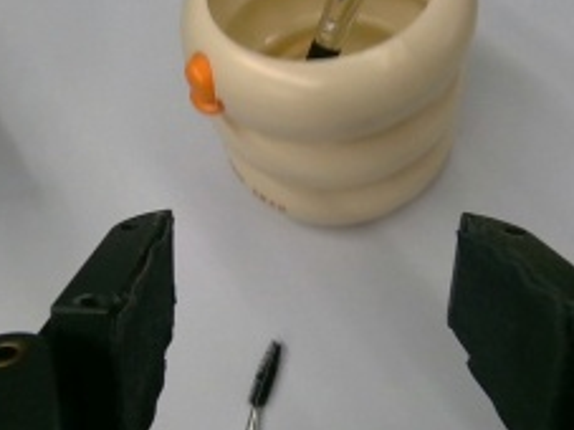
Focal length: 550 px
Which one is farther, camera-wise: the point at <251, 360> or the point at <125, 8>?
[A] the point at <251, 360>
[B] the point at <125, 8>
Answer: B
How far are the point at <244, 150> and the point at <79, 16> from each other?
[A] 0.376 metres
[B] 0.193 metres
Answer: B
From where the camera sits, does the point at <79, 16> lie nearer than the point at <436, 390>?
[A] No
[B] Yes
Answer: A
